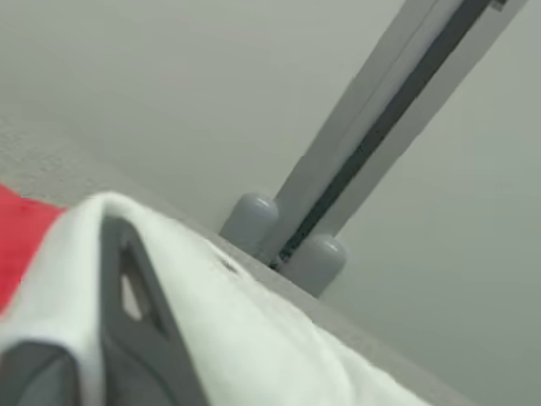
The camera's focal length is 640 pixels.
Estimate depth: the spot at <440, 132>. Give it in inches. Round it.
22

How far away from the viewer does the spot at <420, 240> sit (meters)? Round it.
0.59

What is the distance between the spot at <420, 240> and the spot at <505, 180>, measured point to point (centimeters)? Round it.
8

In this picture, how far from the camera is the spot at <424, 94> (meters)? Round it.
0.54

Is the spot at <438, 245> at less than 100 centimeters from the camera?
Yes.

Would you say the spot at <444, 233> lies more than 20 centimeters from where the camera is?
Yes.

